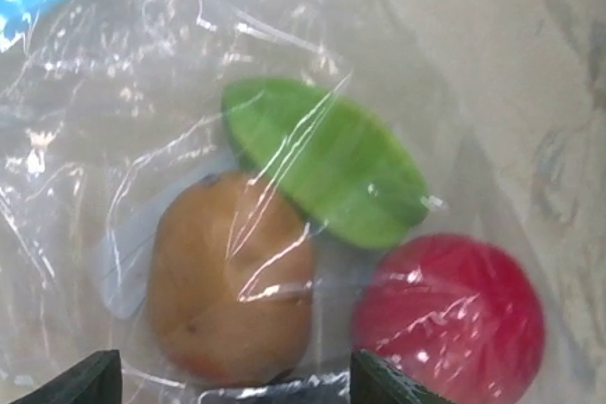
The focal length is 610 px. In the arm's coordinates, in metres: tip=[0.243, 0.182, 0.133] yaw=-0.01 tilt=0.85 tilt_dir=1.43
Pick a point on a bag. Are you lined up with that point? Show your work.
Bag: at (149, 163)
Spot straight below the gripper: (206, 330)
Offset right in the image ≈ -0.022 m
Offset up in the image ≈ 0.071 m
Image right, in the arm's axes = (cos(yaw), sin(yaw)) = (cos(-0.01), sin(-0.01)) = (1.000, -0.010)
Image up, in the arm's axes = (-sin(yaw), cos(yaw)) = (0.010, 1.000)
Move = offset right × image right + offset up × image up = -0.022 × (1.000, -0.010) + 0.071 × (0.010, 1.000) = (-0.021, 0.071) m
Goal = tip + move = (0.243, 0.182) + (-0.021, 0.071) = (0.222, 0.253) m
Length of the move = √((-0.021)² + 0.071²) = 0.074 m
Lined up (within 0.02 m)? 0.074 ≥ 0.02, so no
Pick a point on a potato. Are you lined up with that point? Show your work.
Potato: at (231, 275)
Spot straight below the gripper: (206, 330)
Offset right in the image ≈ 0.009 m
Offset up in the image ≈ 0.020 m
Image right, in the arm's axes = (cos(yaw), sin(yaw)) = (cos(-0.01), sin(-0.01)) = (1.000, -0.010)
Image up, in the arm's axes = (-sin(yaw), cos(yaw)) = (0.010, 1.000)
Move = offset right × image right + offset up × image up = 0.009 × (1.000, -0.010) + 0.020 × (0.010, 1.000) = (0.009, 0.020) m
Goal = tip + move = (0.243, 0.182) + (0.009, 0.020) = (0.252, 0.202) m
Length of the move = √(0.009² + 0.020²) = 0.022 m
Lined up (within 0.02 m)? 0.022 ≥ 0.02, so no
